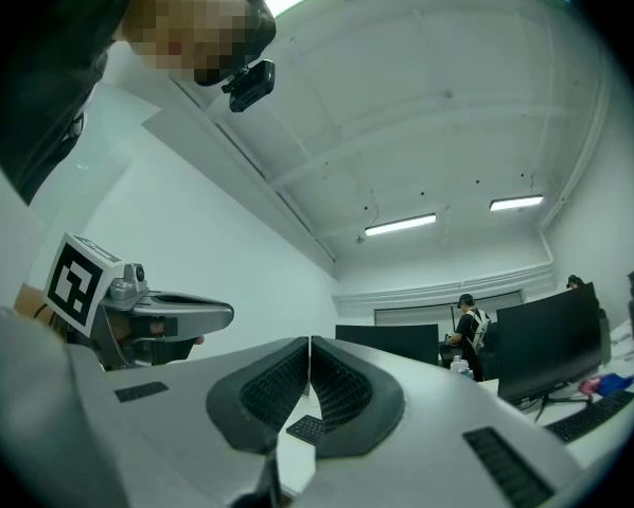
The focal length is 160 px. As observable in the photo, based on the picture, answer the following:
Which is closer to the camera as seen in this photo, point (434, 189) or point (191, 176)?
point (191, 176)

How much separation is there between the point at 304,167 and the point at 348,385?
104.76 inches

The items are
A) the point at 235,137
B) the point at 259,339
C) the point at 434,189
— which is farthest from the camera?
the point at 434,189

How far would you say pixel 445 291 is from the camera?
9.261 ft

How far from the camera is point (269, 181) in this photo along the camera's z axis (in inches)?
103.12

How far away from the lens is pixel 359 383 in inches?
2.29

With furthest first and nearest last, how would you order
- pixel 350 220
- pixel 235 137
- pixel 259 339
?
pixel 350 220 > pixel 235 137 > pixel 259 339

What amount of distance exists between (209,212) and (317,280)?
2387 mm

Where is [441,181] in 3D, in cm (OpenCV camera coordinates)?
(214.3, -124.8, 224.5)

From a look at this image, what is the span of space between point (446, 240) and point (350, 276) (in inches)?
99.90

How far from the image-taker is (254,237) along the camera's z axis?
7.027 ft

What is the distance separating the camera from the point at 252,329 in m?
1.69

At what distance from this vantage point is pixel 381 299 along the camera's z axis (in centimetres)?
352.8

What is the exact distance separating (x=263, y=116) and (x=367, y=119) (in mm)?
1420

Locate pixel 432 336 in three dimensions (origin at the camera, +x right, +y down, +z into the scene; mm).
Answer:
(641, 450, 717)

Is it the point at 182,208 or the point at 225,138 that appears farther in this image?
the point at 225,138

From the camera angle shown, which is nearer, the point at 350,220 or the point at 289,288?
the point at 289,288

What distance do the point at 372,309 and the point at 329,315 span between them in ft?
3.69

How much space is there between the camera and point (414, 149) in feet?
6.29

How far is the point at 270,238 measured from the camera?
2451 millimetres

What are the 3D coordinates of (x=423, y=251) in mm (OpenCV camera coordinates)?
(2504, -64, 3390)

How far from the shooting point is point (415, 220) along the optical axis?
94.04 inches

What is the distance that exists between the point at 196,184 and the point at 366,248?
3740 mm
